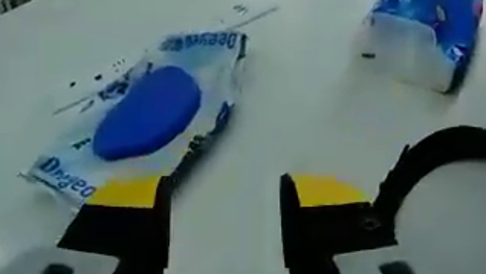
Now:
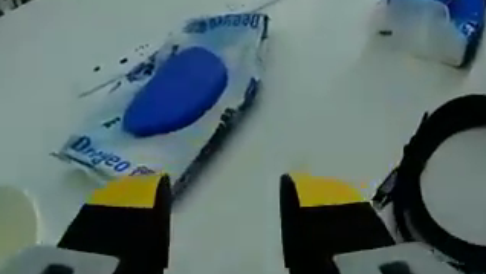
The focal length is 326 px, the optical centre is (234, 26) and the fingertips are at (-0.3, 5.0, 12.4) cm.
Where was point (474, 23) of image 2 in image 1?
[463, 46]
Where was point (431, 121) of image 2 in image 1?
[412, 155]
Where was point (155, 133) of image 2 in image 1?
[124, 157]
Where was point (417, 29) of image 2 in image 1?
[403, 53]
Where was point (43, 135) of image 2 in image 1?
[15, 152]
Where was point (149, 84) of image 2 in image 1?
[121, 104]
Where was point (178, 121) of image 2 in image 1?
[148, 145]
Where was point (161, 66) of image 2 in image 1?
[134, 85]
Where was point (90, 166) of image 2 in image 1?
[57, 189]
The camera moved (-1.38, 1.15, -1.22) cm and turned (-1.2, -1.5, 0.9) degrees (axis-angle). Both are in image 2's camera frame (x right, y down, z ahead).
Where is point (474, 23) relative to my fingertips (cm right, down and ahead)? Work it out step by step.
In image 1: (463, 46)
Lens distortion: too large to triangulate
Depth by eye ≈ 22.3 cm
Right of the camera ≈ 20.6 cm
Down from the camera ≈ -0.3 cm
Offset = (right, down, depth) - fingertips = (20.6, -0.3, 22.3) - (-0.3, 5.0, 12.4) = (20.9, -5.3, 9.9) cm
Between the fingers? no
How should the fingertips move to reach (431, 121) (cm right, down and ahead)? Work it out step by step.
In image 1: (412, 155)
Lens distortion: too large to triangulate
Depth by eye ≈ 17.5 cm
Right of the camera ≈ 12.7 cm
Down from the camera ≈ 6.1 cm
Offset = (right, down, depth) - fingertips = (12.7, 6.1, 17.5) - (-0.3, 5.0, 12.4) = (13.0, 1.1, 5.1) cm
Between the fingers? no
